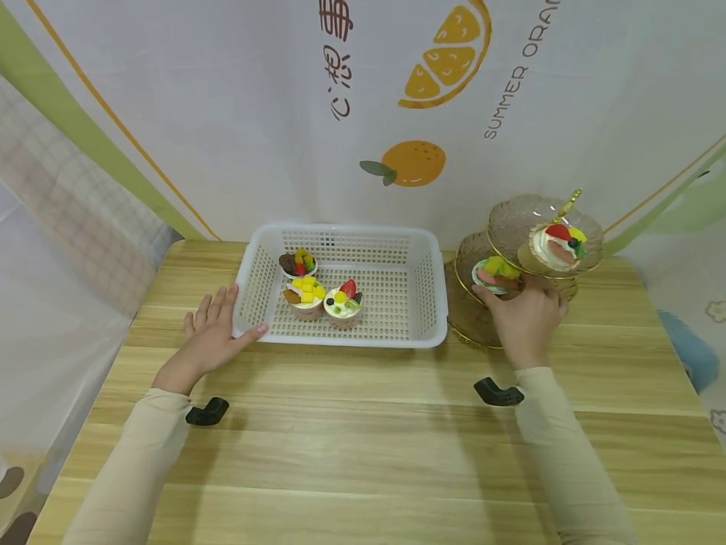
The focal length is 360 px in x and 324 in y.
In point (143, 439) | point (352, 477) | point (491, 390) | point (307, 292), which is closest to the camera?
point (143, 439)

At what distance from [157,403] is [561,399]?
485mm

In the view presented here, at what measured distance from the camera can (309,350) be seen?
64.6cm

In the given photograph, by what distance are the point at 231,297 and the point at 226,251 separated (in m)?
0.238

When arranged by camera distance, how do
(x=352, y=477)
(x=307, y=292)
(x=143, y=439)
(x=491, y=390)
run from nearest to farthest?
(x=143, y=439), (x=491, y=390), (x=352, y=477), (x=307, y=292)

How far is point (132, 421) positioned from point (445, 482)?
1.408 ft

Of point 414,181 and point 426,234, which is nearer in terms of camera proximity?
point 414,181

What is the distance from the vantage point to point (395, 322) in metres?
0.671

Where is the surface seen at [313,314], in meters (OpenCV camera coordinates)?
(-0.090, 0.084, 0.646)

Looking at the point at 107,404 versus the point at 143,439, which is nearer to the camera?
the point at 143,439

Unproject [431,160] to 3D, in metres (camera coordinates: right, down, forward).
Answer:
(0.101, -0.183, 0.523)

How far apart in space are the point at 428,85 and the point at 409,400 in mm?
511

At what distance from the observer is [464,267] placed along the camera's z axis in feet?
2.001

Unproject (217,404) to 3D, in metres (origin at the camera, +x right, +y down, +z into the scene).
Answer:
(-0.196, 0.198, 0.477)

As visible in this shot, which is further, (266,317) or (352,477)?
(266,317)

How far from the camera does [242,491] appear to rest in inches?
19.75

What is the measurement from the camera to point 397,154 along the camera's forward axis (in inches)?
20.21

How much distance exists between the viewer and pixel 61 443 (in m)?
0.518

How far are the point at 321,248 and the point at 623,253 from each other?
62.8 centimetres

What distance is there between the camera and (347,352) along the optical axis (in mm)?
648

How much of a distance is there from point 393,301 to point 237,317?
293mm

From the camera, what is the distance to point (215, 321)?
537mm

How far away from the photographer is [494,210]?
20.85 inches
